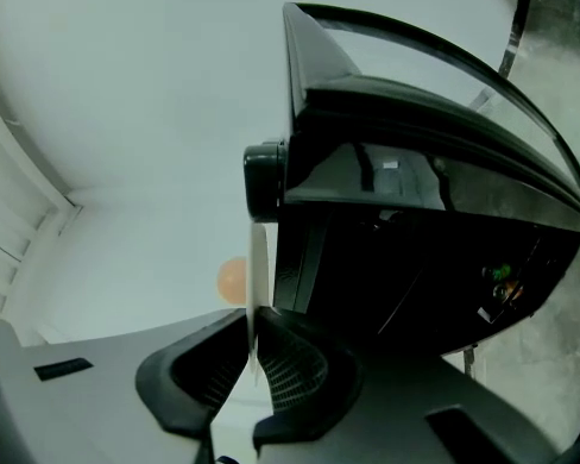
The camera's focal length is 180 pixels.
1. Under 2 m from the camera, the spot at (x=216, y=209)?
Yes
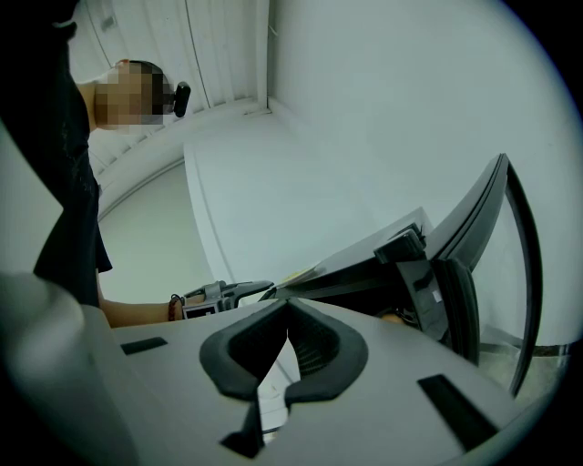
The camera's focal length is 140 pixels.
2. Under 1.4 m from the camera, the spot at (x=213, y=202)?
Yes
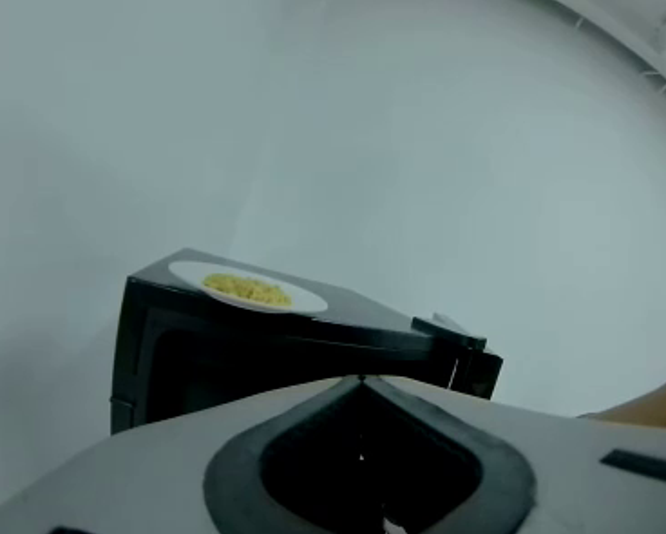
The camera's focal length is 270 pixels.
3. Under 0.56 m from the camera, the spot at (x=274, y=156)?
No
